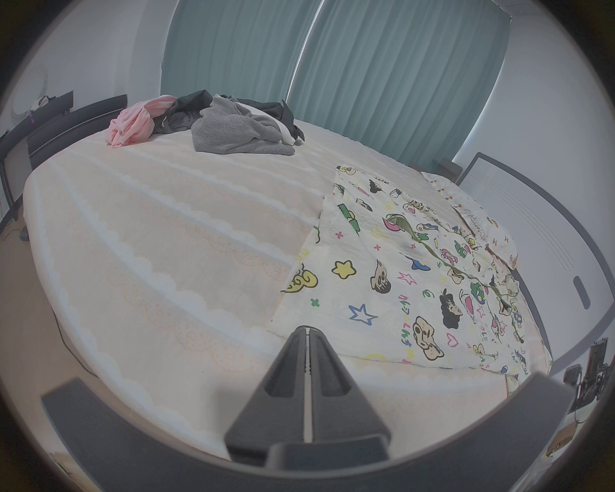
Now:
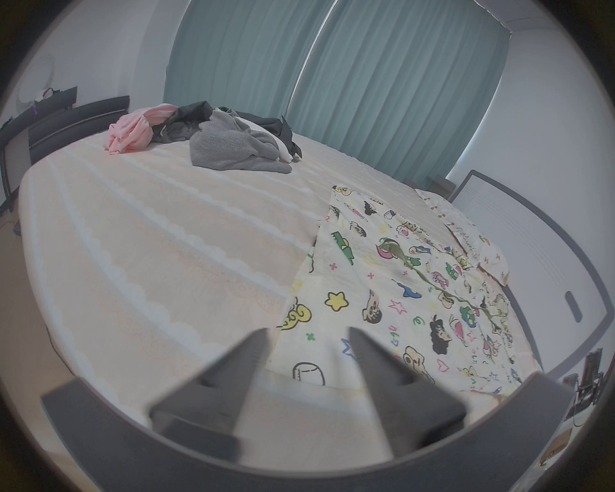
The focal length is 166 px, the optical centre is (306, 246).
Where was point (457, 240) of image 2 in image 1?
[465, 221]
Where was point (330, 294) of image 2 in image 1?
[337, 263]
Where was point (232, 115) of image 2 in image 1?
[233, 100]
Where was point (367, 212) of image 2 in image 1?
[372, 190]
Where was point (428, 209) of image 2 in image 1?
[435, 191]
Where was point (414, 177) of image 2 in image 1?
[419, 161]
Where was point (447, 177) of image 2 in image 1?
[453, 160]
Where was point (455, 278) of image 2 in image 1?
[463, 256]
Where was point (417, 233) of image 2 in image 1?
[424, 211]
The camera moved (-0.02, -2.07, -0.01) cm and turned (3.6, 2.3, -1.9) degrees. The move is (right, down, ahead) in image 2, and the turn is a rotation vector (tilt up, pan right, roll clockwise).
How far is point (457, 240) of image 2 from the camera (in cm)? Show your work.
Same point in image 1: (465, 221)
Lens distortion: too large to triangulate
Estimated depth ≈ 58.5 cm
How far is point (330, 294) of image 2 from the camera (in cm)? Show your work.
Same point in image 1: (337, 263)
Lens distortion: small
Corrected for the turn = (337, 263) rotated by (-3.6, -2.3, 1.9) degrees = (330, 274)
Parallax in y = 274 - 294 = -20 px
Pixels from centre = 274 - 246 = 28 px
Depth = (focal length * move down - pixels from centre * move ahead) / parallax = (166 * (-2.07) - 28 * (-0.01)) / (-20) = (-343.62 - (-0.28)) / (-20) = -343.34 / (-20) = 17.2 cm
